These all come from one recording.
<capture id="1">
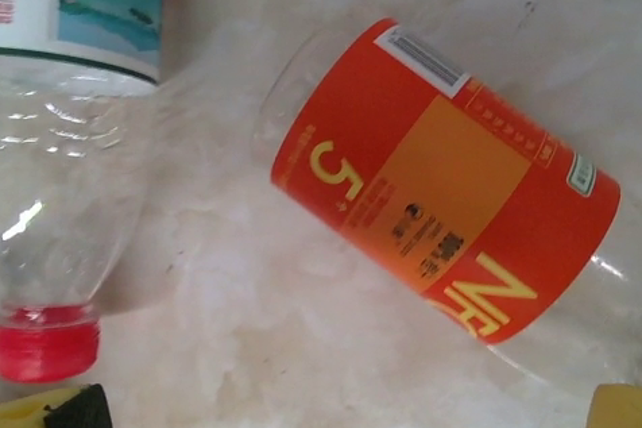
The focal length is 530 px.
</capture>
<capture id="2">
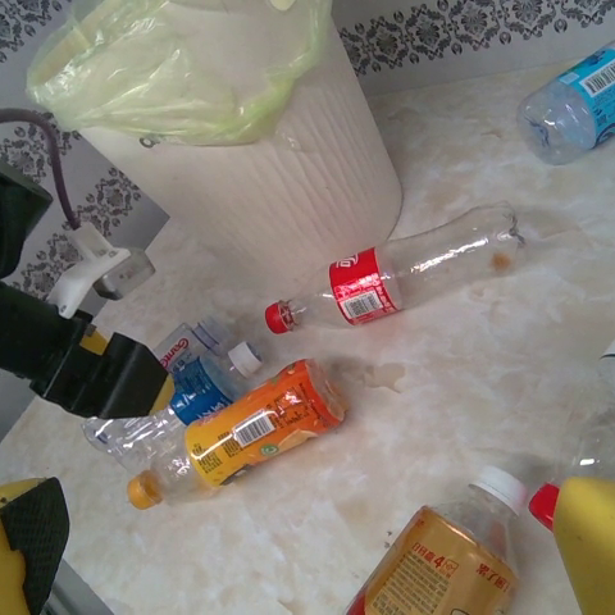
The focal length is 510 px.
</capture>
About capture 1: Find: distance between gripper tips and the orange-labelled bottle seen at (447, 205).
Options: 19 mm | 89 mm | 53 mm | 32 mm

53 mm

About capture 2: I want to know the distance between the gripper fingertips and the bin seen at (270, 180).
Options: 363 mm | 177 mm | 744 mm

363 mm

